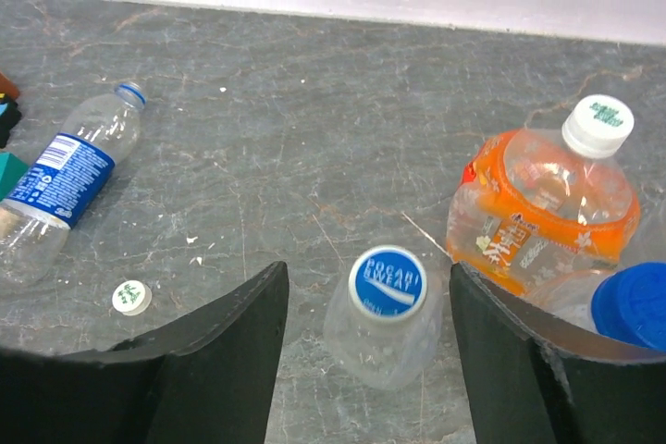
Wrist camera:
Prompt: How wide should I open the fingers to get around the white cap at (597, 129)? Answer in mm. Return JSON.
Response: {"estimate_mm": 29}

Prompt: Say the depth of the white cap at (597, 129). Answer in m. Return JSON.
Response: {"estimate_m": 0.200}

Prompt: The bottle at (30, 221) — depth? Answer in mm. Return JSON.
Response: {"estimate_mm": 372}

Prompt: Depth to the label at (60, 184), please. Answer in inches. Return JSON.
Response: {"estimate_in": 14.3}

